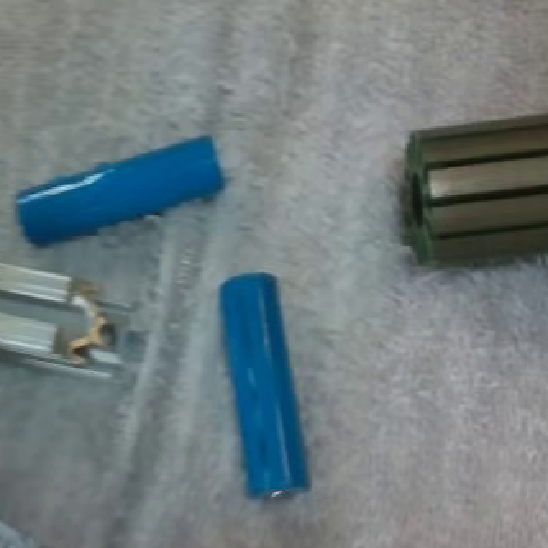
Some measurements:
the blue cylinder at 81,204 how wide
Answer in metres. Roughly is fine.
Roughly 0.02 m.
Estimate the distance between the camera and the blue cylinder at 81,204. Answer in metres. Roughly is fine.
Roughly 0.31 m.
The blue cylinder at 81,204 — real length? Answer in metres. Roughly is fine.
Roughly 0.06 m.
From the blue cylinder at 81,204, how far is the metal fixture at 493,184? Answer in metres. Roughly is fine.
Roughly 0.12 m.
